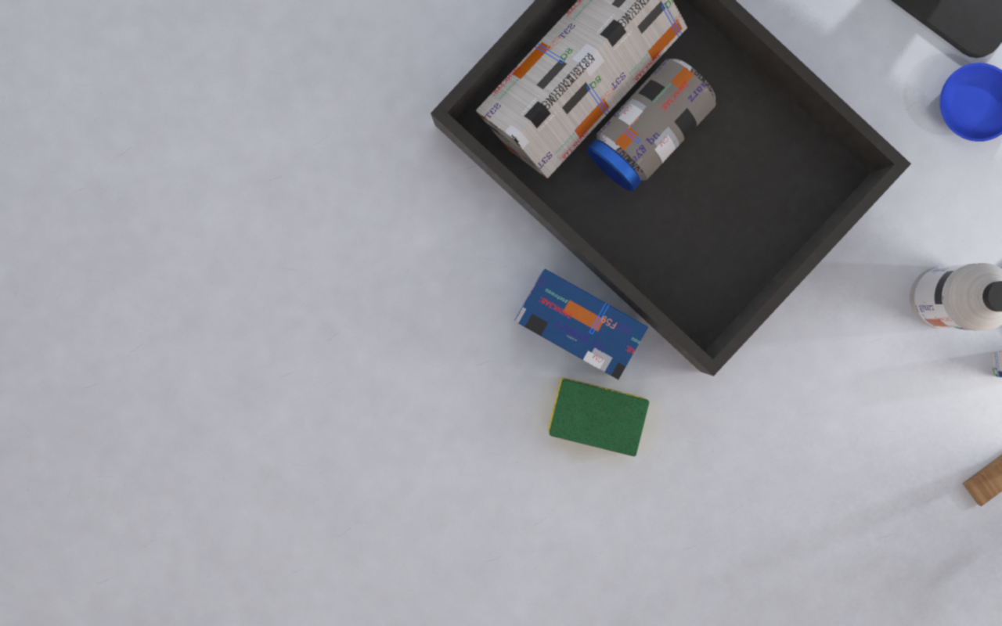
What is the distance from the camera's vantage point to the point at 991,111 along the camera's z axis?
46.34 inches

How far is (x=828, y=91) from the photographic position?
1.106 meters

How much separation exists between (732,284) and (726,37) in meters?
0.271

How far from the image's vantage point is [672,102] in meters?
1.106

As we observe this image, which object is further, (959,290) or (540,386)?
(540,386)

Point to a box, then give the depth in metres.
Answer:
(578, 76), 1.080 metres

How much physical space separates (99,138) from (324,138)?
0.248 metres

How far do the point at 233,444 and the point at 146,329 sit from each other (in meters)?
0.159

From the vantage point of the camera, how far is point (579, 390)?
1.148 metres

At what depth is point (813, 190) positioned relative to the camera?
1179mm

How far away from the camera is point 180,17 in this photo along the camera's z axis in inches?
46.50

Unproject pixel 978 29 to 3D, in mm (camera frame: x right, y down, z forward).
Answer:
(522, -310, 1171)

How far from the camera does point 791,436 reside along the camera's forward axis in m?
1.184

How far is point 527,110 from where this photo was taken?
1084 mm

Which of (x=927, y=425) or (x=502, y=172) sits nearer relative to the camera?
(x=502, y=172)

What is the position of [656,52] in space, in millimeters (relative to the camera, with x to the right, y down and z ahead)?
(163, -273, 1125)

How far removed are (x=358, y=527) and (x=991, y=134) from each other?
0.816 m
